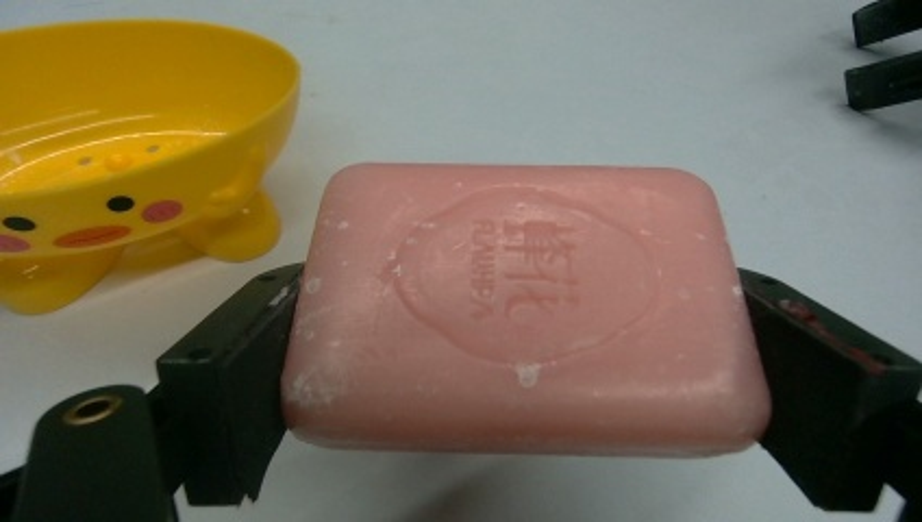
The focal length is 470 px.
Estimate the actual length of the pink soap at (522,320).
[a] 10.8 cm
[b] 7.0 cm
[b] 7.0 cm
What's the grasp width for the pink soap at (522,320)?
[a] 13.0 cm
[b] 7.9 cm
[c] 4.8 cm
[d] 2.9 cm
[c] 4.8 cm
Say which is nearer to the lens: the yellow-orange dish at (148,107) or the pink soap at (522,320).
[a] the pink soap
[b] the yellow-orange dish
[a] the pink soap
